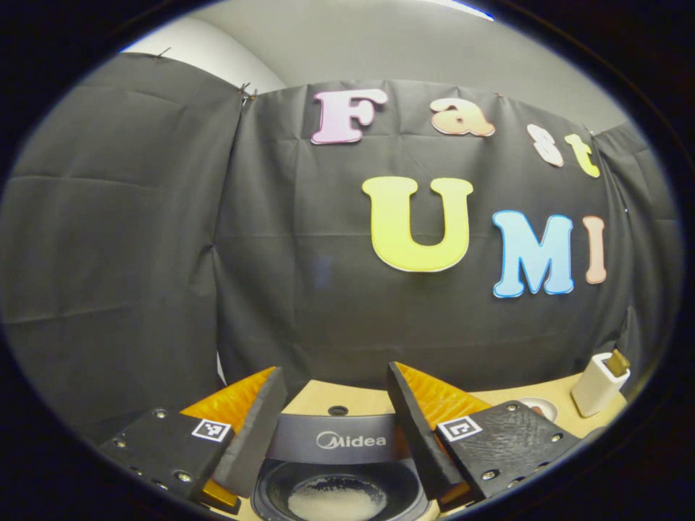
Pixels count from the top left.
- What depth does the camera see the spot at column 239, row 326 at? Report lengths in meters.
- ~0.777 m.
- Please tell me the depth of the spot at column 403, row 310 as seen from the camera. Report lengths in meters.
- ~0.687 m.
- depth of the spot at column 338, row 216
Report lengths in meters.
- ~0.727 m.
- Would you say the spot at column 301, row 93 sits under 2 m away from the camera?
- Yes.
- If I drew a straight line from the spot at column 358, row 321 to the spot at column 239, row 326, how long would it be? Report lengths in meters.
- ~0.453 m.
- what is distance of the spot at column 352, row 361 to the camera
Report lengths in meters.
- ~0.711 m.
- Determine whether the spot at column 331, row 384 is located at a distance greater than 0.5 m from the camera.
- Yes.
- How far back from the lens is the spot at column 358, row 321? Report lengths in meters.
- ~0.708 m.
